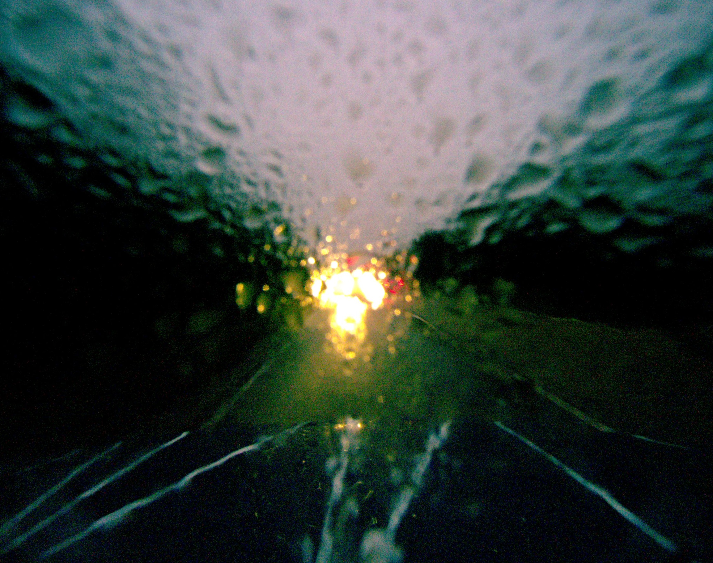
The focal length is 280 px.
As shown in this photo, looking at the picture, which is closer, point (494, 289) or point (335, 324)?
point (335, 324)

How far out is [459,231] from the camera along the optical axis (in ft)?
101

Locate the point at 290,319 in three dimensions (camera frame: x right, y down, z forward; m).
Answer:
(-2.78, 1.59, 11.79)

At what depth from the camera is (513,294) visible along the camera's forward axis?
715 inches

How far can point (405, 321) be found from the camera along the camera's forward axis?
32.8 feet

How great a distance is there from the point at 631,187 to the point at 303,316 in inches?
739

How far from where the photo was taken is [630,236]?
497 inches

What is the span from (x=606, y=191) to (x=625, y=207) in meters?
2.16

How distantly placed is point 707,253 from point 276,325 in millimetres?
14770

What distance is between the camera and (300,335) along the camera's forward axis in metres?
8.39

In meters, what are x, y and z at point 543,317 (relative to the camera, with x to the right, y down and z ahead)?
(6.33, 1.22, 9.64)

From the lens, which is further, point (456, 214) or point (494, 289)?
point (456, 214)

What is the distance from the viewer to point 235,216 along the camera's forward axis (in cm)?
2539

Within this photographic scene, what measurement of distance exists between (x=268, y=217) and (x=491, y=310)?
169 ft

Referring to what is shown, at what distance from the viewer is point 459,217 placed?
34.5m

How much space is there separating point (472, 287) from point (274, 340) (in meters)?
19.6

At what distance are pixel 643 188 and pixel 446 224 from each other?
17552 mm

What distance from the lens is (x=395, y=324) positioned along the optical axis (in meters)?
9.52

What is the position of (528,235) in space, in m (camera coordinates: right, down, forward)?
(12.67, -3.39, 20.89)

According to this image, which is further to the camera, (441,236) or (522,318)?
(441,236)

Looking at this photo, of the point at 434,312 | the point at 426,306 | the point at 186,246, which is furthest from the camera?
the point at 186,246

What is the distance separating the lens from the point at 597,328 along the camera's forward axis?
7661 millimetres

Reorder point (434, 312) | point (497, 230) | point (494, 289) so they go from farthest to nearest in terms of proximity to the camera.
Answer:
point (497, 230) > point (494, 289) > point (434, 312)
